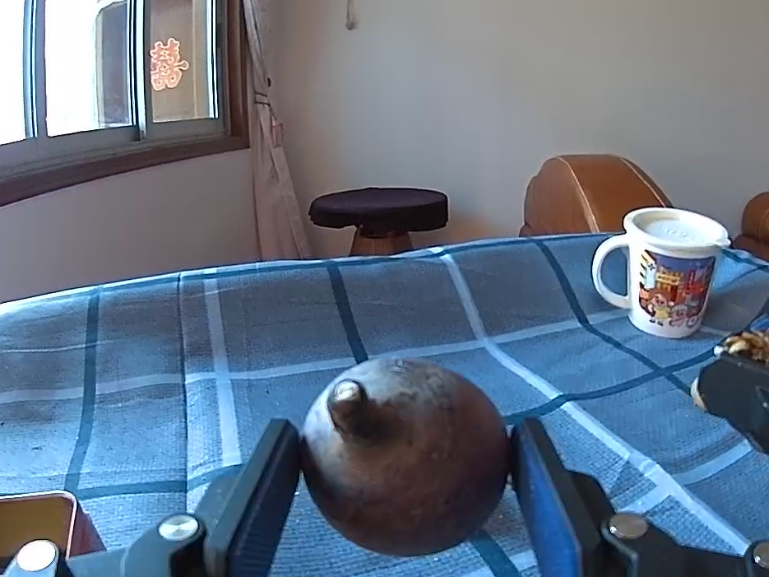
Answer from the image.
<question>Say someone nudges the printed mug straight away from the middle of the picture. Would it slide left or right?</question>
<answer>right</answer>
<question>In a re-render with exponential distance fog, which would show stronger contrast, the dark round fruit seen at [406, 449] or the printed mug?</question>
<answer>the dark round fruit</answer>
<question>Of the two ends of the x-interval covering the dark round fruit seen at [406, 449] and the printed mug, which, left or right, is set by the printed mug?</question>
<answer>right</answer>
